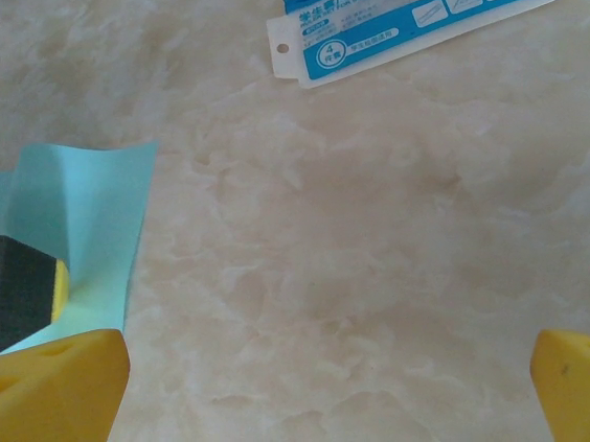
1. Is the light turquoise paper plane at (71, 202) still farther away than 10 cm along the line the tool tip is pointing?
Yep.
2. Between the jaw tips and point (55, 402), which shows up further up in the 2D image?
The jaw tips.
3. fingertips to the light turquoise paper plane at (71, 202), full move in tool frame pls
18.5 cm left / 6.0 cm down / 19.5 cm forward.
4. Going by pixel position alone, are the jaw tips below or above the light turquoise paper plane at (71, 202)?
Below.
